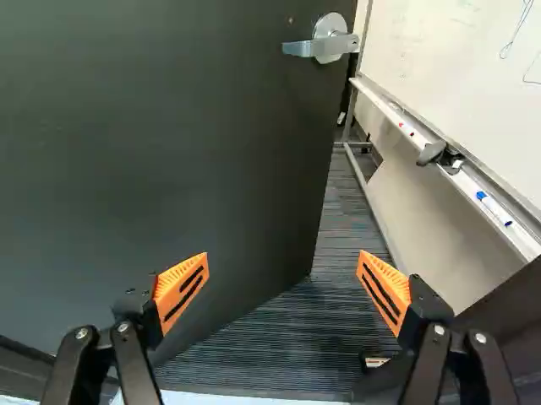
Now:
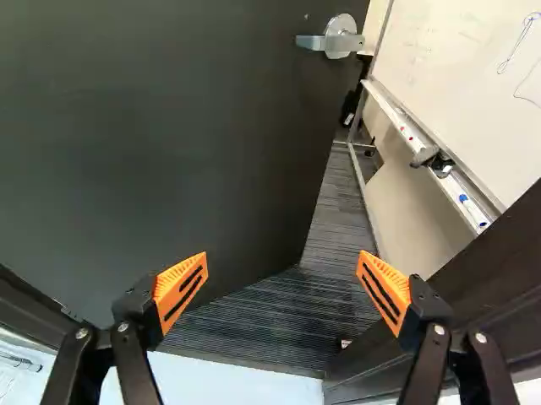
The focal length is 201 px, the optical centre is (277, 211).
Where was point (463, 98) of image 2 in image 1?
[465, 87]
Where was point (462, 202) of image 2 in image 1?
[481, 199]
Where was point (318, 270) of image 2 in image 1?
[330, 280]
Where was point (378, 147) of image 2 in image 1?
[375, 143]
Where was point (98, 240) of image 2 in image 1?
[90, 288]
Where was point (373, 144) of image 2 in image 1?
[369, 141]
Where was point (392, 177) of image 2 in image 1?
[395, 174]
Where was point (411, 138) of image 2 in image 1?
[412, 134]
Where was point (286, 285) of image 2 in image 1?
[298, 301]
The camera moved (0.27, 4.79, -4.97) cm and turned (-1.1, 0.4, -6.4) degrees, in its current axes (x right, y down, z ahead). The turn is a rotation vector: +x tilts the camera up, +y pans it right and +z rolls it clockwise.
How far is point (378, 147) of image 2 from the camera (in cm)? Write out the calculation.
Match in image 1: (375, 143)
Lens distortion: small
With the camera's turn undone = (375, 143) rotated by (1.1, -0.4, 6.4) degrees = (381, 150)
Parallax in x = 381 - 378 = 3 px, too small to triangulate
Estimated depth ≈ 203.3 cm
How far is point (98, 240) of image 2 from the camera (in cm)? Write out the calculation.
Match in image 1: (90, 288)
Lens distortion: small
With the camera's turn undone = (90, 288) rotated by (1.1, -0.4, 6.4) degrees = (81, 263)
Parallax in y = 263 - 240 = 23 px
Pixels from centre = 263 - 211 = 52 px
Depth = (focal length × move down - pixels from centre × move ahead) / parallax = (201 × 4.79 - 52 × (-4.97)) / 23 = (962.79 - (-258.44)) / 23 = 1221.23 / 23 = 53.1 cm
